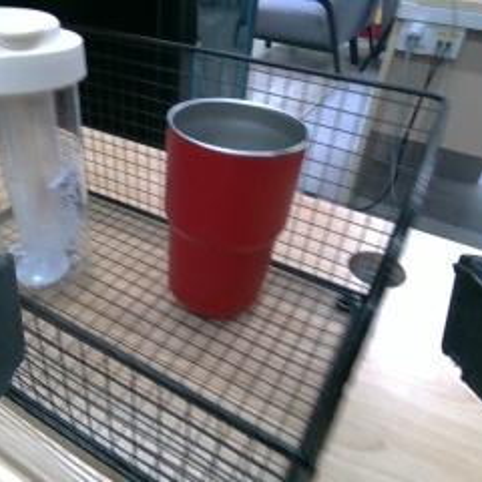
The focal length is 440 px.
<question>length the red cup please
Measure in mm. Just the number.</question>
<answer>146</answer>
<question>Please tell me the depth of the red cup as seen from the camera. Measure in mm. Just the number.</question>
<answer>227</answer>
<question>I'm curious how wide the red cup is. Measure in mm. Just the number.</question>
<answer>74</answer>
<question>Please report the distance between the lens and the white lid. Measure in mm. Just the number.</question>
<answer>217</answer>
